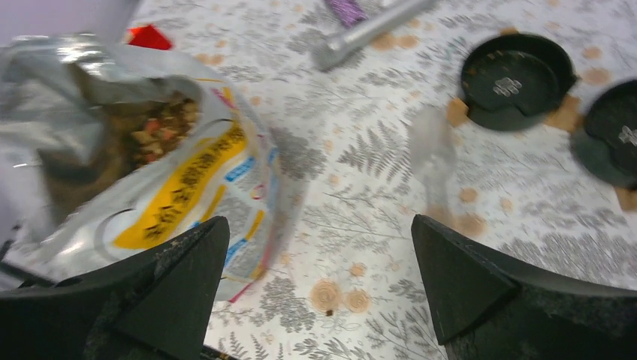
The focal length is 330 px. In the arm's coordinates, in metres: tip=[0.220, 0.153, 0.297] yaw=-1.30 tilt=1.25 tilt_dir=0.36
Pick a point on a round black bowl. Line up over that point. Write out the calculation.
Round black bowl: pixel (518, 78)
Spot straight below the gripper: (383, 277)
Error right in the image: about 0.199 m
Error up in the image: about 0.248 m
Image right, in the arm's axes = (cos(yaw), sin(yaw)) = (cos(-1.30), sin(-1.30)) = (0.267, -0.964)
Image up, in the arm's axes = (-sin(yaw), cos(yaw)) = (0.964, 0.267)
Move = error right * image right + error up * image up = 0.199 * (0.267, -0.964) + 0.248 * (0.964, 0.267) = (0.292, -0.126) m
Target = tip + move = (0.220, 0.153) + (0.292, -0.126) = (0.512, 0.027) m
Length of the move = sqrt(0.292^2 + (-0.126)^2) = 0.318 m
Lined up to begin with (within 0.02 m)? 0.318 >= 0.02, so no
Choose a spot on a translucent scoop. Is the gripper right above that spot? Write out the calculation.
Translucent scoop: pixel (432, 149)
Spot straight below the gripper: (383, 277)
Error right in the image: about 0.079 m
Error up in the image: about 0.170 m
Image right, in the arm's axes = (cos(yaw), sin(yaw)) = (cos(-1.30), sin(-1.30)) = (0.267, -0.964)
Image up, in the arm's axes = (-sin(yaw), cos(yaw)) = (0.964, 0.267)
Move = error right * image right + error up * image up = 0.079 * (0.267, -0.964) + 0.170 * (0.964, 0.267) = (0.185, -0.031) m
Target = tip + move = (0.220, 0.153) + (0.185, -0.031) = (0.405, 0.122) m
Length of the move = sqrt(0.185^2 + (-0.031)^2) = 0.188 m
Lined up (within 0.02 m)? 0.188 >= 0.02, so no
